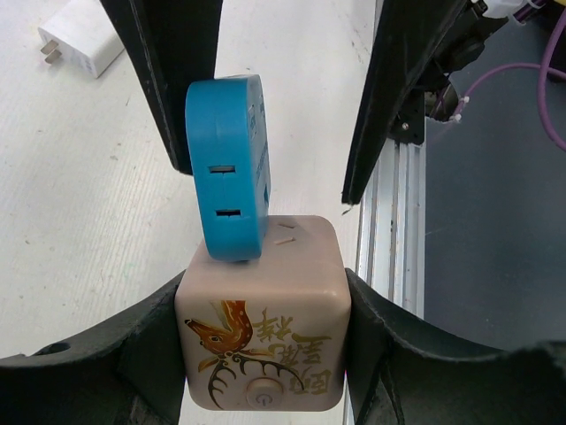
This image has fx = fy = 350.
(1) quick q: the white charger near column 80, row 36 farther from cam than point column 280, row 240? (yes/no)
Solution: Yes.
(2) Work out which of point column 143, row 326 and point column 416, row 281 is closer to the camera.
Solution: point column 143, row 326
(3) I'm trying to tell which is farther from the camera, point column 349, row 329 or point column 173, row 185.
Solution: point column 173, row 185
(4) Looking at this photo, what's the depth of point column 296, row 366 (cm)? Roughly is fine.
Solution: 11
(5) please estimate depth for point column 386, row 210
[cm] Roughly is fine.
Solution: 42
